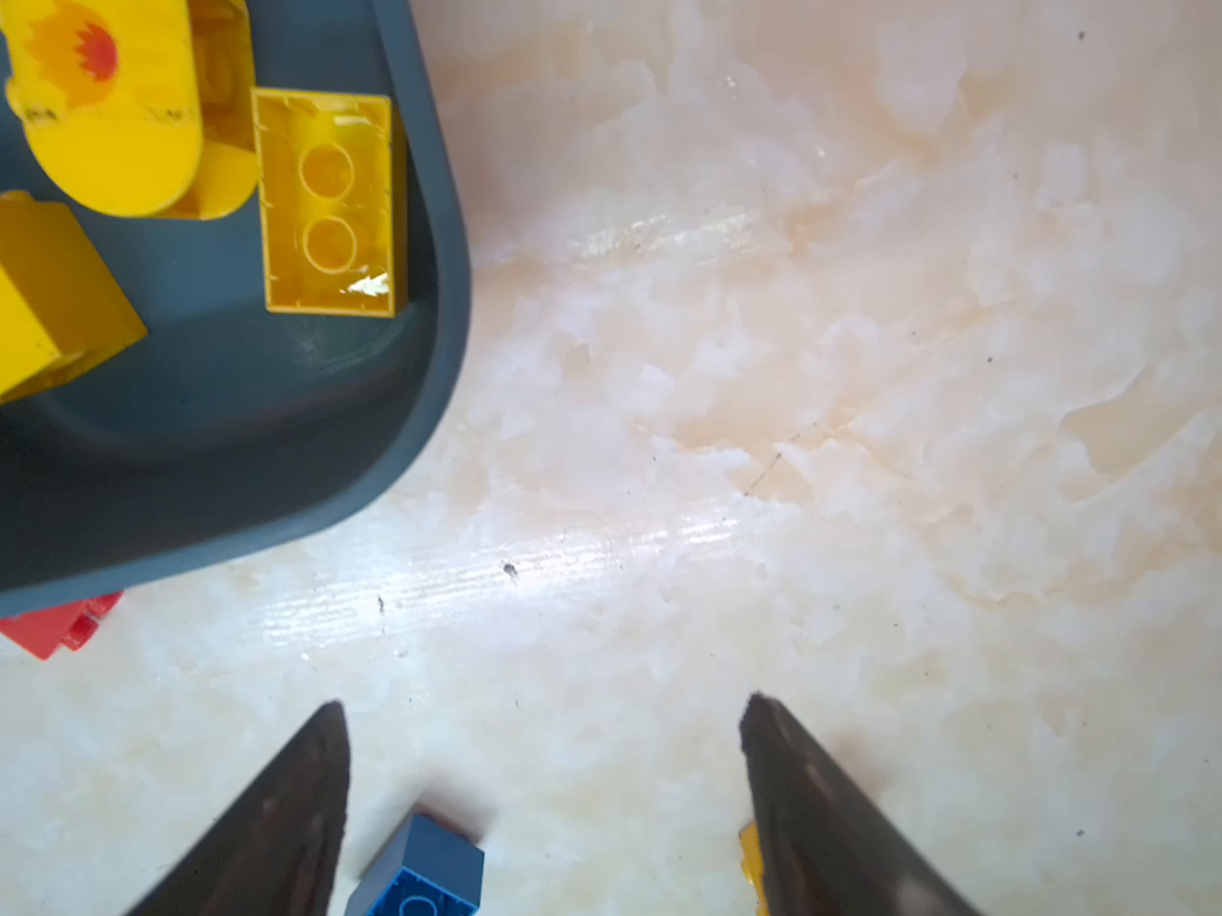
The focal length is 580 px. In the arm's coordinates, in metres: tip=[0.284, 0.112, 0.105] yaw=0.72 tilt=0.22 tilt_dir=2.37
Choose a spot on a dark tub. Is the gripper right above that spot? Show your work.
Dark tub: at (339, 484)
Spot straight below the gripper: (544, 496)
Gap right in the picture ≈ -0.042 m
Gap up in the picture ≈ 0.028 m
Picture right, in the arm's axes = (cos(yaw), sin(yaw)) = (cos(0.72), sin(0.72)) = (0.752, 0.659)
Picture up, in the arm's axes = (-sin(yaw), cos(yaw)) = (-0.659, 0.752)
Move = gap right × picture right + gap up × picture up = -0.042 × (0.752, 0.659) + 0.028 × (-0.659, 0.752) = (-0.050, -0.007) m
New position = tip + move = (0.284, 0.112) + (-0.050, -0.007) = (0.234, 0.105) m
Length of the move = √((-0.050)² + (-0.007)²) = 0.050 m
Lined up (within 0.02 m)? 0.050 ≥ 0.02, so no
